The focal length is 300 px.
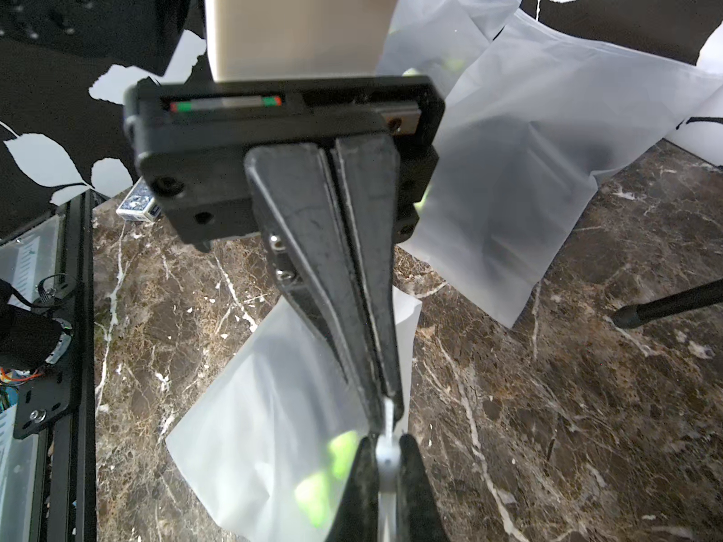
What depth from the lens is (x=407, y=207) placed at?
0.428ft

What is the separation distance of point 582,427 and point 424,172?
24.3 centimetres

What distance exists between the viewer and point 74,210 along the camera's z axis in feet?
1.879

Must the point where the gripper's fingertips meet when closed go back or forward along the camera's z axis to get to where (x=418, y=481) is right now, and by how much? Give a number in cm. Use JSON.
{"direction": "back", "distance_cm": 2.2}

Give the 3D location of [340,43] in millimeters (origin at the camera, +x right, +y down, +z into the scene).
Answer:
(-6, -63, 92)

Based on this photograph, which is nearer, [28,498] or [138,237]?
[28,498]

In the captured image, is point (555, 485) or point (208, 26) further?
point (555, 485)

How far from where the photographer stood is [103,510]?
1.000ft

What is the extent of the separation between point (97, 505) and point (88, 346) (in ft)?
0.605

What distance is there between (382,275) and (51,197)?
2.482ft

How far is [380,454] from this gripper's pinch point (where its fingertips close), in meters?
0.016

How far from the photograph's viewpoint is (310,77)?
0.098 m

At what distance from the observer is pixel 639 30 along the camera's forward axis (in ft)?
1.061

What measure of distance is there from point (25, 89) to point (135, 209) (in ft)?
0.706

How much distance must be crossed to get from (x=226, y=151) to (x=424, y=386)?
25.1 cm

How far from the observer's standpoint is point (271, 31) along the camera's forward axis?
8.4cm

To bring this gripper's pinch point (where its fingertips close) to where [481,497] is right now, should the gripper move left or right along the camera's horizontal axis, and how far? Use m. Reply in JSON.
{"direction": "right", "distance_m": 0.086}

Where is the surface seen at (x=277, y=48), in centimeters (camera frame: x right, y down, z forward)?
(-2.3, -5.8, 8.9)

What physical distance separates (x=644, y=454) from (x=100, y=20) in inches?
14.74

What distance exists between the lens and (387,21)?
0.299 ft

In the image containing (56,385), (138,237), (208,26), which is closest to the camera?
(208,26)

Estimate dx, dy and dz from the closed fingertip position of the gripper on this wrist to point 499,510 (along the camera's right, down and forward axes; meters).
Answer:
(0.098, 0.116, 0.126)

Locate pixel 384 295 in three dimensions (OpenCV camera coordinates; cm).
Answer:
(0.7, 0.6, 8.2)

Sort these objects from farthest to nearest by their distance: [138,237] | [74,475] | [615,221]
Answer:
1. [138,237]
2. [74,475]
3. [615,221]

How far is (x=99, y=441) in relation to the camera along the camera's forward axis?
0.342 m

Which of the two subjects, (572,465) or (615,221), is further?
(615,221)

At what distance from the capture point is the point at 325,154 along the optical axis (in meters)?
0.090
